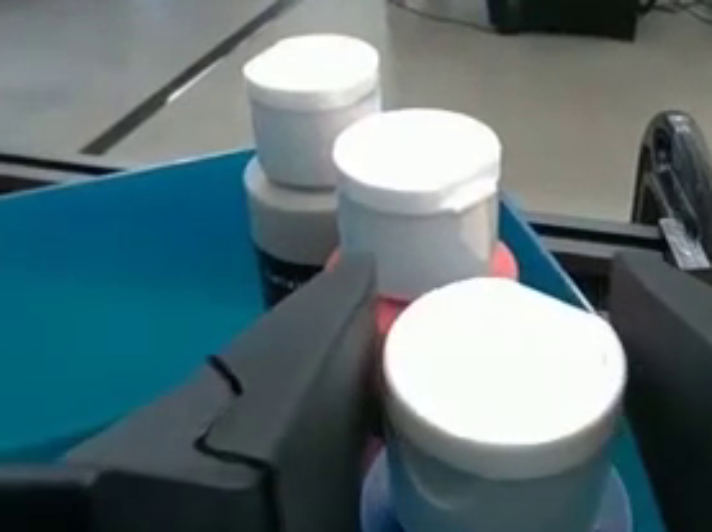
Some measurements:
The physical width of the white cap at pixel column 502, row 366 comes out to 1in.
